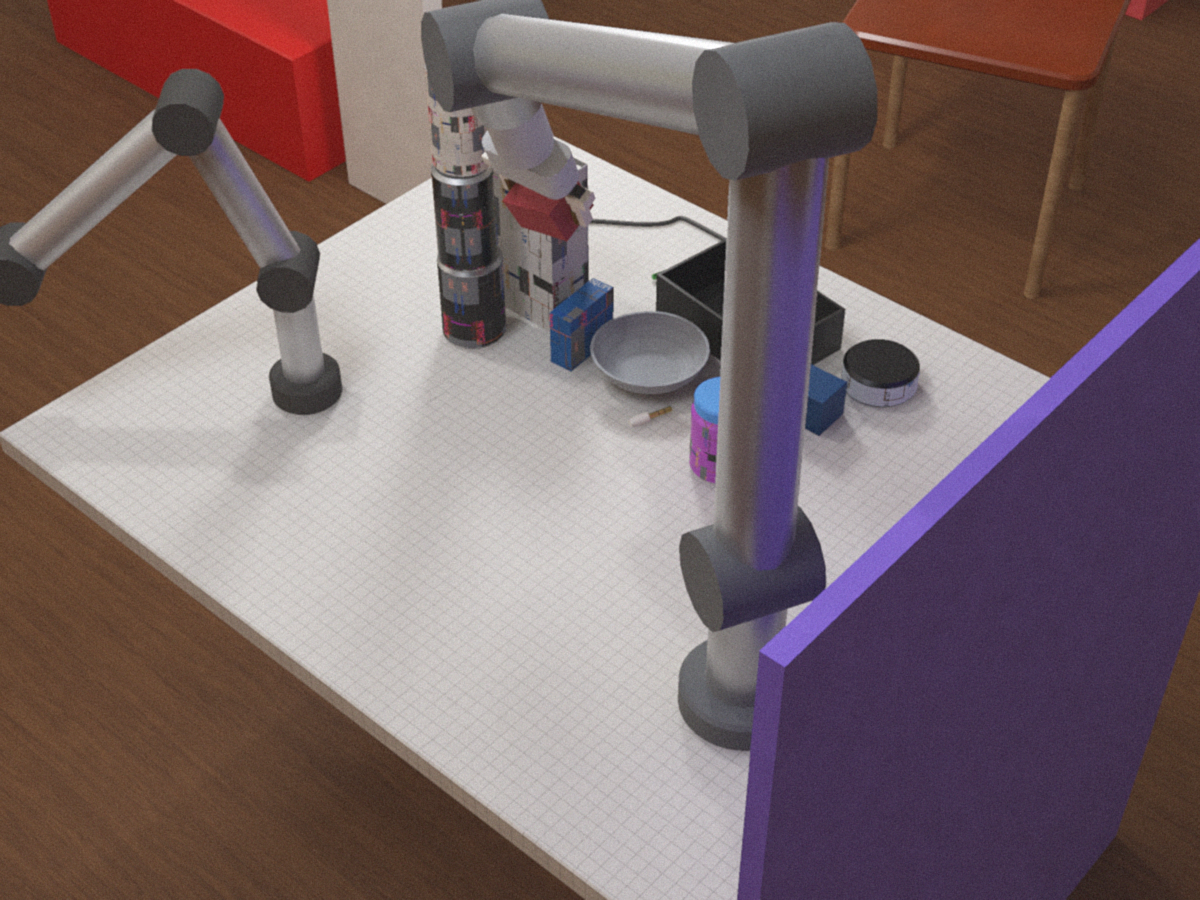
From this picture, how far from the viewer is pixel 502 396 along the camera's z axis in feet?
6.323

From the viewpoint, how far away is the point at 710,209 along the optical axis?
3369mm

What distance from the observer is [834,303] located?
76.95 inches

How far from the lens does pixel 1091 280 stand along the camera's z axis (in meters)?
3.198

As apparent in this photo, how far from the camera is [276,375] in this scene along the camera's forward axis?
74.82 inches

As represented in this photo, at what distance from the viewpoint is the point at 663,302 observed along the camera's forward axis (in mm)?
2011

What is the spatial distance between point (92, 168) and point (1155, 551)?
1.117 m

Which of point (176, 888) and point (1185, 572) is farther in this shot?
point (176, 888)

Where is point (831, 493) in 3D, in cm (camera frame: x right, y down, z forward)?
(24.2, 4.5, 181.2)

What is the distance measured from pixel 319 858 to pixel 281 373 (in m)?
0.727

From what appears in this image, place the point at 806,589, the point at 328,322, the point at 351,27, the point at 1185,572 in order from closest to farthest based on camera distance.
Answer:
the point at 806,589, the point at 1185,572, the point at 328,322, the point at 351,27

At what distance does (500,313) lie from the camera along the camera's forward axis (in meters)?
1.973

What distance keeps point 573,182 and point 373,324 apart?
431 mm

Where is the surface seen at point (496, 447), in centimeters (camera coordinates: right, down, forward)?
(-11.1, -0.3, 186.5)

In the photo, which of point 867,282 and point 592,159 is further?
point 867,282

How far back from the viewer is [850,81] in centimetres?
115.0

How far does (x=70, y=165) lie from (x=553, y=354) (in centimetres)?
189.2
